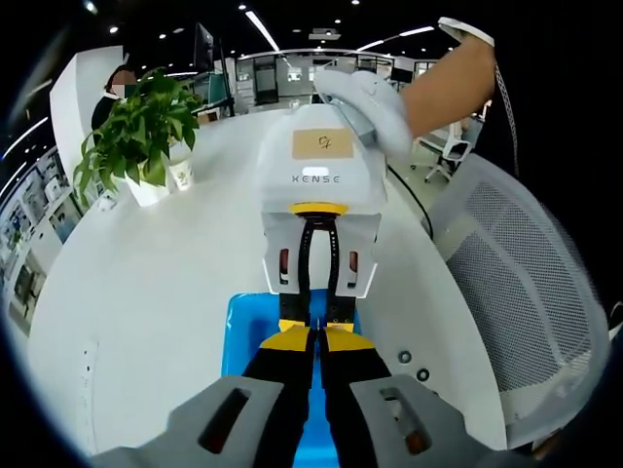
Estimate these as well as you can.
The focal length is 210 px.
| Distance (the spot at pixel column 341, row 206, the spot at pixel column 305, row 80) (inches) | 243.3 |
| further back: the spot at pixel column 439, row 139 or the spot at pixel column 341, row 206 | spot at pixel column 439, row 139 |
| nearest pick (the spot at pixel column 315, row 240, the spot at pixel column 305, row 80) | spot at pixel column 315, row 240 |
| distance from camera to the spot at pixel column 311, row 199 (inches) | 3.5 |
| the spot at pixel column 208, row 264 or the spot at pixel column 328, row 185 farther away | spot at pixel column 208, row 264 |
